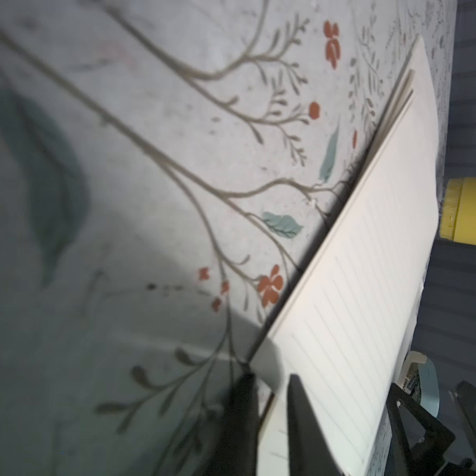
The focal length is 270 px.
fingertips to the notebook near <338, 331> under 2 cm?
No

